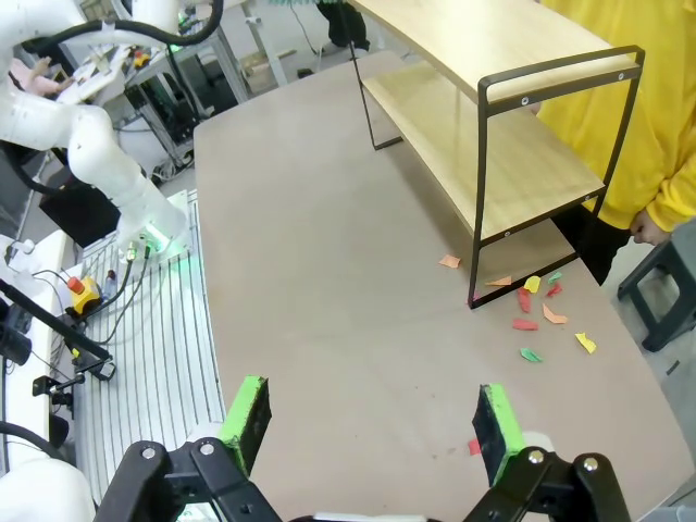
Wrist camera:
1. Let me know how far beyond the spot at pixel (539, 263) the spot at pixel (365, 286) sits along the viewing direction. [inches] Just the number.
4
2. Where along the depth axis is the spot at pixel (656, 325), counting from the camera in inches? Just the number.
38
3. Estimate how far from the lens the spot at pixel (591, 71) is. [inches] Just the number.
9
4. between the spot at pixel (191, 219) and the spot at pixel (122, 357) which is further from camera
spot at pixel (191, 219)
5. Find the real distance, not the image one, between the spot at pixel (591, 71) and the spot at pixel (216, 340). [inches] Just the number.
26
6. Tell me the distance from the camera to the spot at pixel (216, 340). [inches] Just the number.
26
